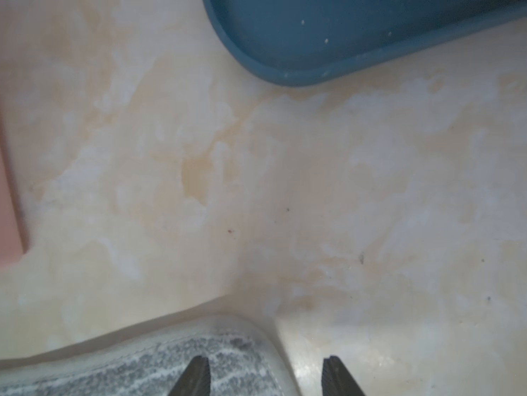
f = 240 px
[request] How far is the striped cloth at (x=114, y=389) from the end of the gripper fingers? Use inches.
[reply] 3.6 in
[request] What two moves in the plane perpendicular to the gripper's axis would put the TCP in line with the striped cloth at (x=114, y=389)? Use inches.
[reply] 3.3 in to the left, 1.6 in down
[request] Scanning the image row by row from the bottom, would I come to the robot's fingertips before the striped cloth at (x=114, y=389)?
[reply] no
